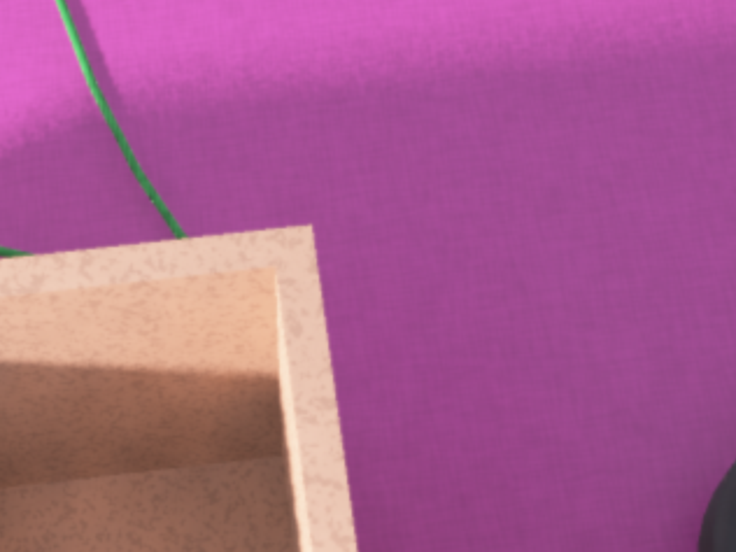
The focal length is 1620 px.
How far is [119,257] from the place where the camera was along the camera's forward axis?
47.1cm

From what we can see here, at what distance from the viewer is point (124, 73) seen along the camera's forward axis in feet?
2.29

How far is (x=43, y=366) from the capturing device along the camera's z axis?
1.686 ft

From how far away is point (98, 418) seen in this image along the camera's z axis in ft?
1.84

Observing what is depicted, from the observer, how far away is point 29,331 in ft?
1.60

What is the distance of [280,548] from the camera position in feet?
1.99

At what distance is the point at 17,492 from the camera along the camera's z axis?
0.61 meters

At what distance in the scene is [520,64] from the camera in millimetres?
707

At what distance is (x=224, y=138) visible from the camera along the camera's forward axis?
68.6 cm
